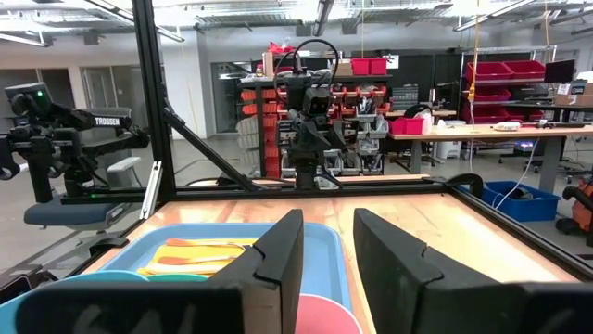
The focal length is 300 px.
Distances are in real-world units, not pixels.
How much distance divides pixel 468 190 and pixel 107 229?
2059 millimetres

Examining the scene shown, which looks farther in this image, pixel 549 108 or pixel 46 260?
pixel 549 108

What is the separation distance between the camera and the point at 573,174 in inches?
122.94

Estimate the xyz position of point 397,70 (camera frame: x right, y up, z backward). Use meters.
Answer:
(1.283, 1.267, -3.835)

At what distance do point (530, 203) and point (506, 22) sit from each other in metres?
3.87

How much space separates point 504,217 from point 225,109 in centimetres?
520.5

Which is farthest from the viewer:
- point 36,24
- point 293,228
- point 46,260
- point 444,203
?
point 36,24

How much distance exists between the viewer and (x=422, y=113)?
232.8 centimetres

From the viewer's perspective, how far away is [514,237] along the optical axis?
507mm

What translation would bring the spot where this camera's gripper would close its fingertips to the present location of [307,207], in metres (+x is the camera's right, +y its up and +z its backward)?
(0.011, -0.071, -0.579)

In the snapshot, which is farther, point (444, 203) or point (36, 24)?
point (36, 24)

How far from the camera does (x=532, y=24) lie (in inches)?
186.13

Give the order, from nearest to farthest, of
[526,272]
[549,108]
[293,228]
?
[293,228] < [526,272] < [549,108]

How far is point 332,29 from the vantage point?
4.88 meters

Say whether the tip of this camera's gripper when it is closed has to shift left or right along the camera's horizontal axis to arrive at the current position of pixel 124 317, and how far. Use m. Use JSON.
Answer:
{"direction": "left", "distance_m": 0.031}

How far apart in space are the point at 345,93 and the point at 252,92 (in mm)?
937

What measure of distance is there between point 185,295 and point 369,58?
2311 millimetres

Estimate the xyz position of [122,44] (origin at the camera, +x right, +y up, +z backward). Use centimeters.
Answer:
(-288.8, 204.7, -486.8)

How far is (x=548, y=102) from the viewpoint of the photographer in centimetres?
341.1

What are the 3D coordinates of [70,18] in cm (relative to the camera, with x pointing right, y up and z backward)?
(-339.1, 224.1, -440.0)

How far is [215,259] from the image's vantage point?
455 mm

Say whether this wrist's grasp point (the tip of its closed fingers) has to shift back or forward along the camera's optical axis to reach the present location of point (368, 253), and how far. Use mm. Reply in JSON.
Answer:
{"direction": "back", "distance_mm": 22}

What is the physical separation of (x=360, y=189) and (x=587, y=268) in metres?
0.43

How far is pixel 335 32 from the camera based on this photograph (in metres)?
4.89

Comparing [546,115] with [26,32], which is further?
[26,32]

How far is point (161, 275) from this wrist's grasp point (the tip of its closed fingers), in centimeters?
37.5

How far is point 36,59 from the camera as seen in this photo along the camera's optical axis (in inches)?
192.25
